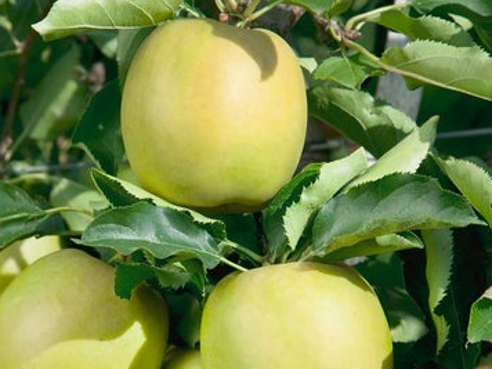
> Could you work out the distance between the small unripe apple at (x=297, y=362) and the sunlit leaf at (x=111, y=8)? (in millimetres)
roughly 158 mm
